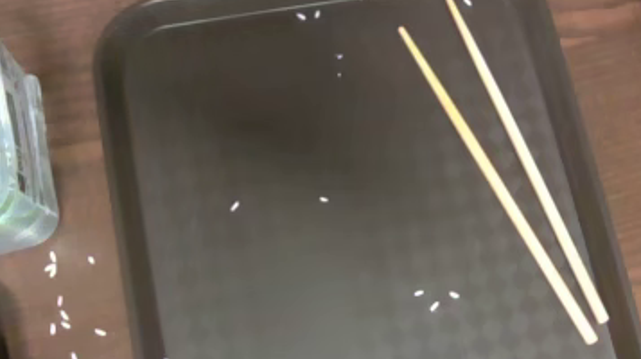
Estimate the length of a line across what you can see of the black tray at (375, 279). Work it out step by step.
Actual size ~ 30.8 cm
Edge pixels: (131, 315), (614, 245)
Apparent size = sqrt((614 - 131)**2 + (315 - 245)**2) = 488 px
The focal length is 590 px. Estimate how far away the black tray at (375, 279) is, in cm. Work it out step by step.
Distance from the camera = focal length * actual size / apparent size = 590 * 30.8 / 488 = 37.2 cm
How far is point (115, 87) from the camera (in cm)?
37.0
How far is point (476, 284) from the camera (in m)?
0.368
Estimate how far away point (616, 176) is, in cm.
39.5
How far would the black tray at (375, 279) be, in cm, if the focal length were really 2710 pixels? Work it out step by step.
Distance from the camera = focal length * actual size / apparent size = 2710 * 30.8 / 488 = 171.0 cm
